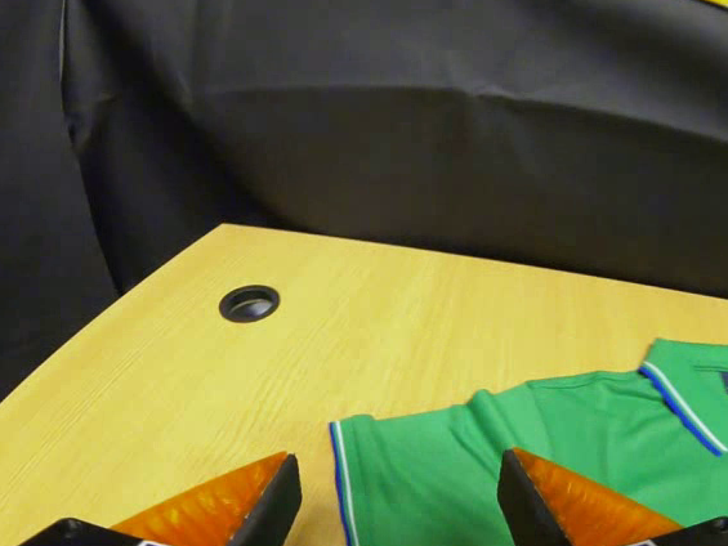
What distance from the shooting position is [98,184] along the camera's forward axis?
0.484 metres

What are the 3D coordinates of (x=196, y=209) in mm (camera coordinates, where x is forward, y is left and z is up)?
(503, 220, 95)

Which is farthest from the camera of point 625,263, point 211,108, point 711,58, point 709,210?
point 211,108

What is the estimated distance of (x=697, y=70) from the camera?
0.713 feet

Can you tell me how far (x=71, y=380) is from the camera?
0.230 m

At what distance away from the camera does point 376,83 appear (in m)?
0.337

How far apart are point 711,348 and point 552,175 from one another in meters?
0.217

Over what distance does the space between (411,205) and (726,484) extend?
369 mm

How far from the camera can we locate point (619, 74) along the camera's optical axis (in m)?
0.253

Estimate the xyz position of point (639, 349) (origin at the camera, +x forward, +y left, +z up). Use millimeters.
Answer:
(257, -208, -64)

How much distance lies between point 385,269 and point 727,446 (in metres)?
0.315

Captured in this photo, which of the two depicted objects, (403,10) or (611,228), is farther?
(611,228)

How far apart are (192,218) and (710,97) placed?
594 mm

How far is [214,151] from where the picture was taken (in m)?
0.439

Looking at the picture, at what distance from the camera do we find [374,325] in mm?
293

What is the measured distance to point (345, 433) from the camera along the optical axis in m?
0.205

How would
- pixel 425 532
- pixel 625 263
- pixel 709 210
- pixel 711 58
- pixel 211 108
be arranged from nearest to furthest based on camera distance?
pixel 425 532 → pixel 711 58 → pixel 709 210 → pixel 625 263 → pixel 211 108

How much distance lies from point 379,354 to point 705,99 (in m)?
0.359

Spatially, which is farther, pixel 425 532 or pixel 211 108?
pixel 211 108

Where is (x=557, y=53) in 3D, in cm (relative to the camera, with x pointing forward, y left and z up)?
(26.6, -15.1, 20.9)

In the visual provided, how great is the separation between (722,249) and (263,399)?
425 mm

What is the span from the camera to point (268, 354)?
26.3 centimetres

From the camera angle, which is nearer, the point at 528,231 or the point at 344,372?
the point at 344,372
